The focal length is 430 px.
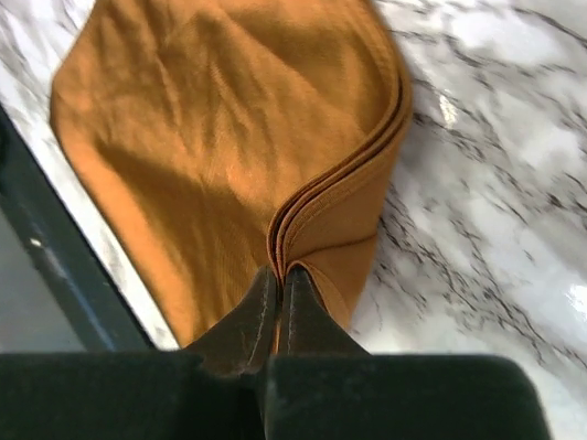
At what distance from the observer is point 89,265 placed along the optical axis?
38.9cm

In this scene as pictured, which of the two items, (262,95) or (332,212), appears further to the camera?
(262,95)

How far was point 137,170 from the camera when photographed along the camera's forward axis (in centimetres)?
27.9

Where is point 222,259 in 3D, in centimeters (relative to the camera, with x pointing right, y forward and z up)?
(-4.3, 26.1, -2.4)

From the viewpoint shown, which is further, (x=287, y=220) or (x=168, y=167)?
(x=168, y=167)

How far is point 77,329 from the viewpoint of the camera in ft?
1.50

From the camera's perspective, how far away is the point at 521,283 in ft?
0.51

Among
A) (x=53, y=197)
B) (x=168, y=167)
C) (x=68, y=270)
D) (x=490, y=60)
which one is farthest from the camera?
(x=68, y=270)

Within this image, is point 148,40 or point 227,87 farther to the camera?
point 148,40

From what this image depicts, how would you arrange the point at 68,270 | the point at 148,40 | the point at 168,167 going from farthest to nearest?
the point at 68,270 → the point at 168,167 → the point at 148,40

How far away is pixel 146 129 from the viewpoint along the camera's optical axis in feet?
0.86

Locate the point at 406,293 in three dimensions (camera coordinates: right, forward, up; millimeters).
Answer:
(50, 189, -32)

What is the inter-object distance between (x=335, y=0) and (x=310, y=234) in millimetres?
90

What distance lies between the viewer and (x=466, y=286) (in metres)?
0.17

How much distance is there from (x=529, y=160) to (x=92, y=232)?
33.6cm

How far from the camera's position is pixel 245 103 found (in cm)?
21.0

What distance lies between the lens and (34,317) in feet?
1.77

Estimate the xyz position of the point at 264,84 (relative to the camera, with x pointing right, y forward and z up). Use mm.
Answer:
(-13, 199, 62)

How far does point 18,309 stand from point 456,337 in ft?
1.94

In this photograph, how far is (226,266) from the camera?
26.1cm

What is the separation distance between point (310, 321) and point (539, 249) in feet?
0.32

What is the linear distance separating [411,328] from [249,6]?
0.16m

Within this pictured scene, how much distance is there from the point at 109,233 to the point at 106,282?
0.06m
